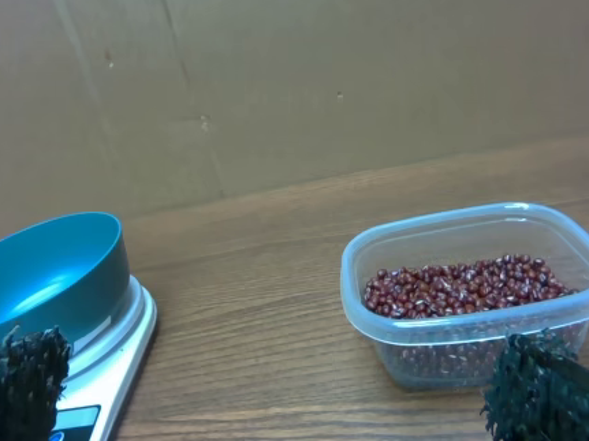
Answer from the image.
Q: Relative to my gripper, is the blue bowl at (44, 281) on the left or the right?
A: Left
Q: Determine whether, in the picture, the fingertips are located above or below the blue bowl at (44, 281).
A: Below
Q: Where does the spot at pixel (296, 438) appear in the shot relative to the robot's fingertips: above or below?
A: Below
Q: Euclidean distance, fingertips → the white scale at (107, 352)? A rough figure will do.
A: 31 cm
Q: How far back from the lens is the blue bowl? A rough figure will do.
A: 43 cm
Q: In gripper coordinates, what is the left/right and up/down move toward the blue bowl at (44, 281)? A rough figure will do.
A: Left 24 cm; down 19 cm
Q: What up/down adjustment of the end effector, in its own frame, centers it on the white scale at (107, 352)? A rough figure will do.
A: Down 19 cm
